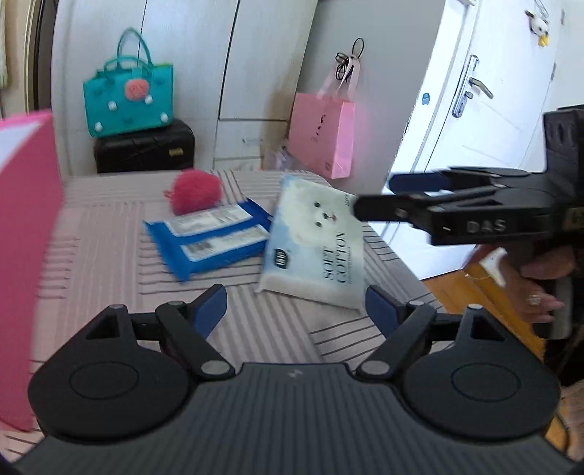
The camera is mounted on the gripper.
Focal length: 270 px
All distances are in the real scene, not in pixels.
* **distance between the spot at (282, 209) and the spot at (263, 33):** 1.000 metres
* **which farther the spot at (92, 295) vs the spot at (181, 320):** the spot at (92, 295)
* **further back: the spot at (157, 46) or the spot at (263, 33):** the spot at (263, 33)
* **the spot at (393, 139) camera distance:** 0.733 metres
* **distance camera to the spot at (108, 227):** 0.241 metres
* **the spot at (282, 209) distance from lens:** 0.268 metres
